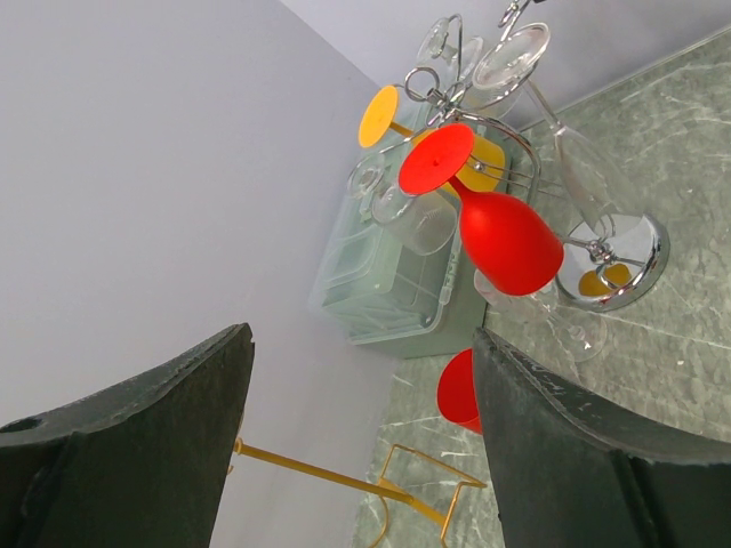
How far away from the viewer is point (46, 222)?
0.633 metres

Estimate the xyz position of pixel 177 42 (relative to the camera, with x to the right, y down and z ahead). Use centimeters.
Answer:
(-29.3, -36.1, 77.6)

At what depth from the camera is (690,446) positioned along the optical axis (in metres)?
0.062

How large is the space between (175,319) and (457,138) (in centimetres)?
48.1

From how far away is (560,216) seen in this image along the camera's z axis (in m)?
0.746

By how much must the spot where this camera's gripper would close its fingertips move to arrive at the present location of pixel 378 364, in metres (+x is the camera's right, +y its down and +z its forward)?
(0.026, 0.143, 0.725)

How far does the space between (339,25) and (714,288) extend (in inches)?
29.36

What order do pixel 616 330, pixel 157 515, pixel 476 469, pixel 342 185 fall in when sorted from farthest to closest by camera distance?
1. pixel 342 185
2. pixel 476 469
3. pixel 616 330
4. pixel 157 515

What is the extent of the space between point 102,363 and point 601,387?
2.023 ft

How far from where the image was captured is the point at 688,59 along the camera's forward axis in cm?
69.4

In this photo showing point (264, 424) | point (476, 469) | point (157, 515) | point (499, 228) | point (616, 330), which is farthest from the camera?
point (264, 424)

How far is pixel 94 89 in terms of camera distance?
695 mm

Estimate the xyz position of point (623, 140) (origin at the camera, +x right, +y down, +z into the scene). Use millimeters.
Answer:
(383, -198, 718)

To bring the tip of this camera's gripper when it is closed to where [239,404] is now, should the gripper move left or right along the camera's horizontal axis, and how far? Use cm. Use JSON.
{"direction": "left", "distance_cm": 3.3}

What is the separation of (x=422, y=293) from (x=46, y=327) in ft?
1.566

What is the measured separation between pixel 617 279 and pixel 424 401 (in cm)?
34.8

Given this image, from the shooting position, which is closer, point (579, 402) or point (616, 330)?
point (579, 402)

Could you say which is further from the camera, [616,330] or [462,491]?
[462,491]

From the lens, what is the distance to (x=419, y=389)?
0.808m

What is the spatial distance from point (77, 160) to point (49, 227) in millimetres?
100

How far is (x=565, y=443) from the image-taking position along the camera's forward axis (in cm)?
7.3

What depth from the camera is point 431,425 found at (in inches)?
29.47

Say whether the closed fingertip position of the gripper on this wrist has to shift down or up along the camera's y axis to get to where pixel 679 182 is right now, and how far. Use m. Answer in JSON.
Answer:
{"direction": "up", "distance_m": 0.135}

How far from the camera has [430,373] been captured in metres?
0.806

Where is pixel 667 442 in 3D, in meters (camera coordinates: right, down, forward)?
(0.041, 0.023, 0.064)

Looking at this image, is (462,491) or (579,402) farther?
(462,491)

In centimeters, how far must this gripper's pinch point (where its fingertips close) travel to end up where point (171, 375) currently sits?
6.2
